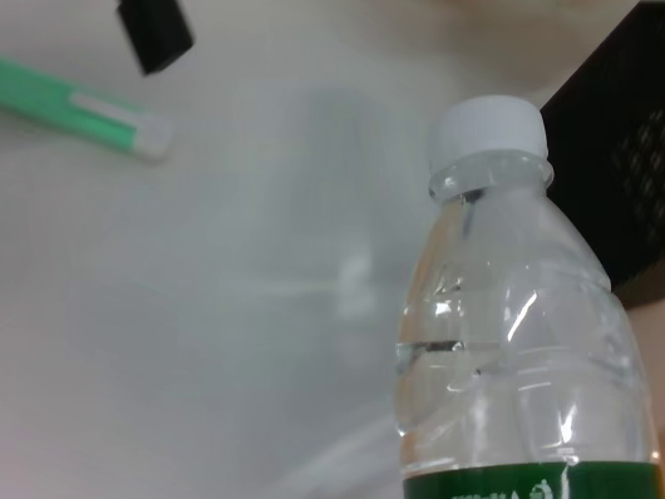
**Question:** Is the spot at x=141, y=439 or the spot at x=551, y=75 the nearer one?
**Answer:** the spot at x=141, y=439

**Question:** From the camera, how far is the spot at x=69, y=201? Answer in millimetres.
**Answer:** approx. 271 mm

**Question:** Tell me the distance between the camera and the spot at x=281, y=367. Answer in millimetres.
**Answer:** approx. 267 mm

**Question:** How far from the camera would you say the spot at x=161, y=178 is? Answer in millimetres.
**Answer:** approx. 286 mm

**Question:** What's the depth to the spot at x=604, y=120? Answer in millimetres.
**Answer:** approx. 251 mm

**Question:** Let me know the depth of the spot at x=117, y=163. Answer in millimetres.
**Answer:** approx. 283 mm

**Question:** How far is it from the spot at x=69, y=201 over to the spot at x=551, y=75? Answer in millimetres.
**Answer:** approx. 233 mm

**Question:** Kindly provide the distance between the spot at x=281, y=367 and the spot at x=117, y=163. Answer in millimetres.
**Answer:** approx. 97 mm

